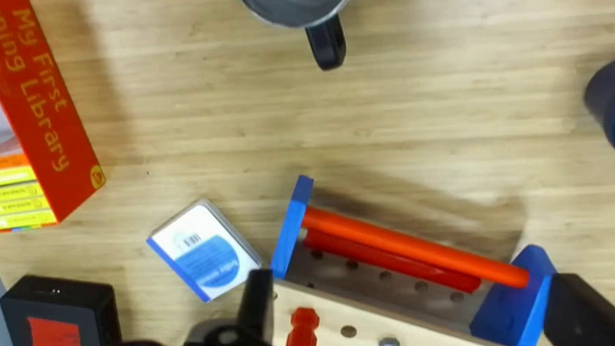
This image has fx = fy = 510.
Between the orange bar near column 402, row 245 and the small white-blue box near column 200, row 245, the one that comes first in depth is the orange bar.
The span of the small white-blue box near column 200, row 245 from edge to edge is 101 mm.
